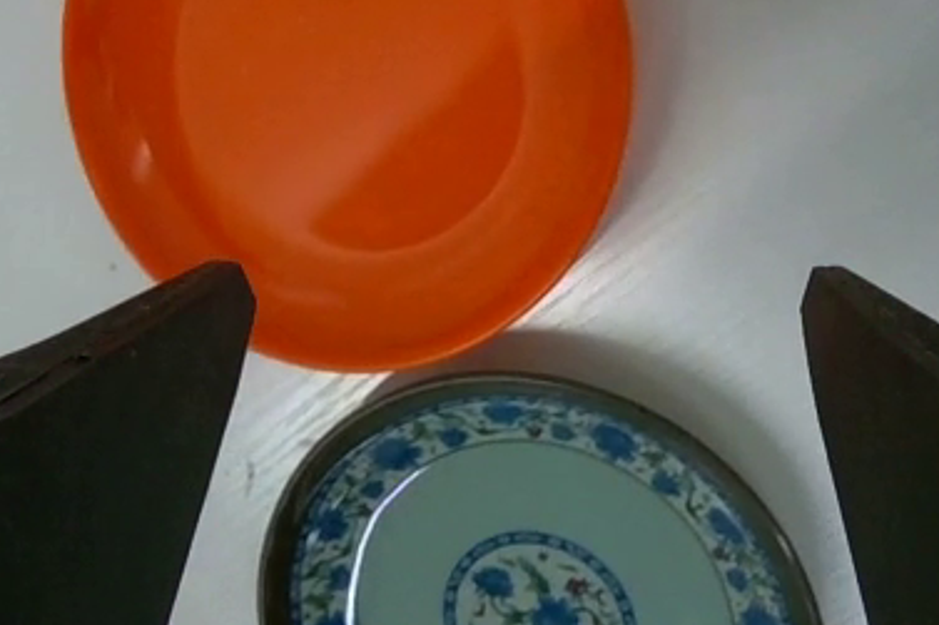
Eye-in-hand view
closest to fingertips between the blue-patterned plate @ <539, 586> and the orange plate @ <354, 51> ... the orange plate
